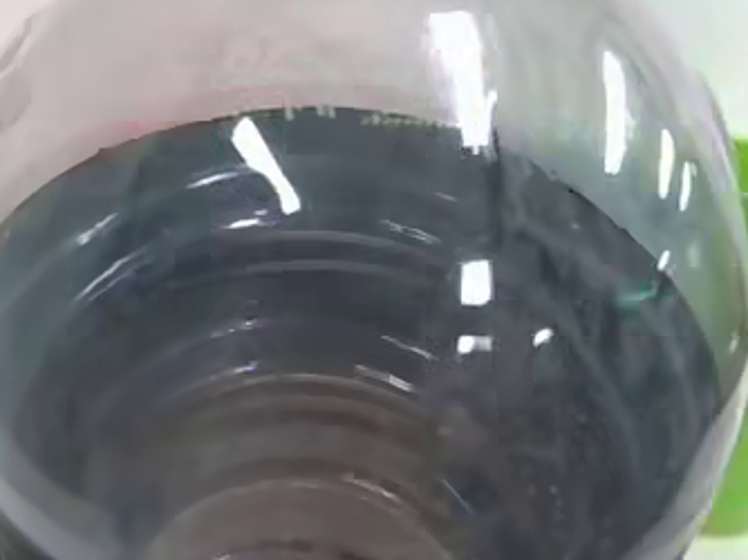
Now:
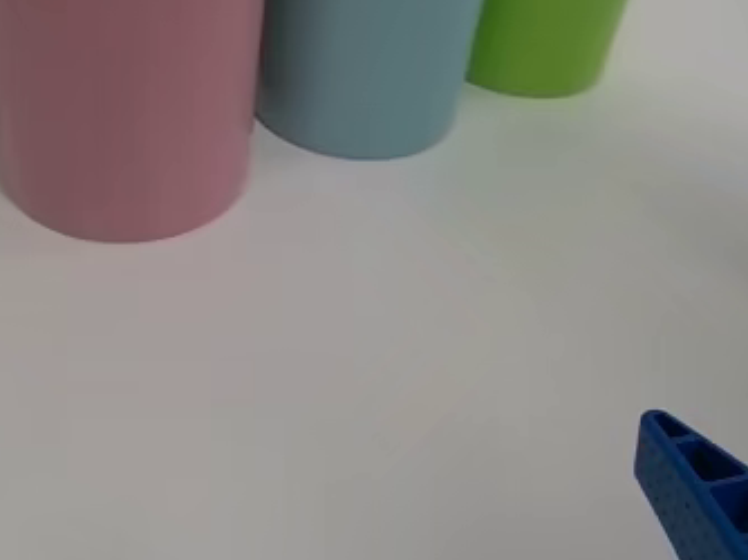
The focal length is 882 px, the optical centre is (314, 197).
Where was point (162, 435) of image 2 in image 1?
out of view
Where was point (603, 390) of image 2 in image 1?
out of view
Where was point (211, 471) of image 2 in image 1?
out of view
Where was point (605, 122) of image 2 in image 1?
out of view
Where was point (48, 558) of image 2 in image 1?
out of view
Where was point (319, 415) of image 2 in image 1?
out of view
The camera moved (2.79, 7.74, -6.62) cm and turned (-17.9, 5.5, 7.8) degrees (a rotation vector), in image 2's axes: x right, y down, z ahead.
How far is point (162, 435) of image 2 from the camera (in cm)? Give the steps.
In image 1: out of view, so can't triangulate
Depth by eye ~ 40.0 cm
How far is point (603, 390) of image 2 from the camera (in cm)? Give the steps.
In image 1: out of view, so can't triangulate
Depth by eye ~ 44.1 cm
